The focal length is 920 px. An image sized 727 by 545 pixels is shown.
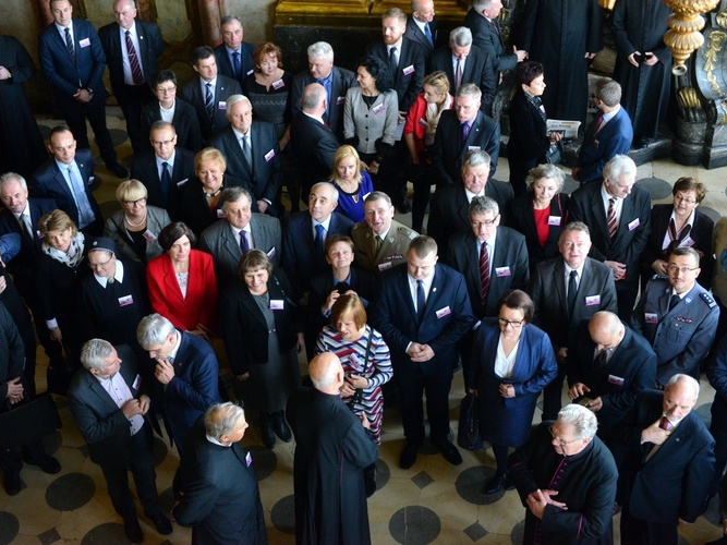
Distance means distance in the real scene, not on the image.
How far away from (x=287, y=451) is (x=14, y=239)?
2.32 meters

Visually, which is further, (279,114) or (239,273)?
(279,114)

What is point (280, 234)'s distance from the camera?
6.11 metres

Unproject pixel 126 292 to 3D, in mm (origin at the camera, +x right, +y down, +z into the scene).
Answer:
(-1488, 127, 5760)

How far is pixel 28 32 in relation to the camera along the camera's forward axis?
9.66 m

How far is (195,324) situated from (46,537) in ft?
5.24

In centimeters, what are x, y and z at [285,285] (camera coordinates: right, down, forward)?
(-49, 8, 577)

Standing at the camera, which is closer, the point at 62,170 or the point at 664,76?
the point at 62,170

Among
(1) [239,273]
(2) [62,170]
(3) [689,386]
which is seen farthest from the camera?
(2) [62,170]

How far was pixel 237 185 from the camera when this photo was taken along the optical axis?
22.0ft

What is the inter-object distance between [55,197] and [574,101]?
4.87 meters

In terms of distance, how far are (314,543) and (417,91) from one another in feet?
13.7

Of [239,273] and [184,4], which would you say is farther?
[184,4]

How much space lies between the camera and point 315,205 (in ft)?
19.1

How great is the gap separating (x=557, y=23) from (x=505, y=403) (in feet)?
14.2

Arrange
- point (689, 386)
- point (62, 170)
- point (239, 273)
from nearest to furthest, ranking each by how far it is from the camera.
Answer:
1. point (689, 386)
2. point (239, 273)
3. point (62, 170)

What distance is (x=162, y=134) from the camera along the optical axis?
21.3 feet

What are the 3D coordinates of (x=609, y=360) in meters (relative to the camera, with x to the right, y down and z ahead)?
(1.36, 0.48, 5.06)

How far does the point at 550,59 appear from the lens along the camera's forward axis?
8.49 m

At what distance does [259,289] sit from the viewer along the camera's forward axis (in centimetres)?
546

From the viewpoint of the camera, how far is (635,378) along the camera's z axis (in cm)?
504

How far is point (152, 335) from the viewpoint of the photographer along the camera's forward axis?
4883 mm

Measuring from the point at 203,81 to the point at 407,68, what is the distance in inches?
66.6
